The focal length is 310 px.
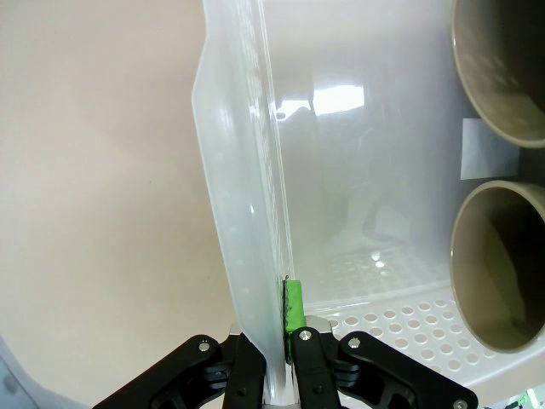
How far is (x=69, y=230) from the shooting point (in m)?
0.225

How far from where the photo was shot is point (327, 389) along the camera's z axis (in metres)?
0.074

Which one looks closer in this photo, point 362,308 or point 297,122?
point 297,122

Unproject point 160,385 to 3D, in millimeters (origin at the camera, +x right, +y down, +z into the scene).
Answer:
(-32, 51, 75)

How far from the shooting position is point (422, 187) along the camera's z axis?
0.195 metres

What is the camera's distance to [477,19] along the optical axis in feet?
0.450

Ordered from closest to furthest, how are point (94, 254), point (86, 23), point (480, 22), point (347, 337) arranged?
point (347, 337)
point (480, 22)
point (86, 23)
point (94, 254)

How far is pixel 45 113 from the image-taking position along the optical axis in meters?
0.189

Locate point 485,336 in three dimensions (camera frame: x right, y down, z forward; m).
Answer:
(0.127, 0.076, 0.141)

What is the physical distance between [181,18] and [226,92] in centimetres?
12.9

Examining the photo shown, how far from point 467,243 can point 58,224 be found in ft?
1.051

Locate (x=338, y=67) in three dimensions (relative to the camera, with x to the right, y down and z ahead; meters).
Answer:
(0.038, -0.082, 0.164)

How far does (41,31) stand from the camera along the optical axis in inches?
6.45

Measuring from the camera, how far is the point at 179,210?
8.06 inches

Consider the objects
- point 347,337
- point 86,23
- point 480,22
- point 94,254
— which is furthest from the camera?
point 94,254

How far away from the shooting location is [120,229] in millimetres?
217

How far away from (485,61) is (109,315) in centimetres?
36.8

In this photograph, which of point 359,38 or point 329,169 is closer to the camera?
point 359,38

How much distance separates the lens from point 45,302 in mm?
267

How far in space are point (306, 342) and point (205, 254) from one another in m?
0.134

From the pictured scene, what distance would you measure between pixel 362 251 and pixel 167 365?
161 mm

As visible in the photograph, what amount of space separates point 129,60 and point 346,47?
13.7 cm
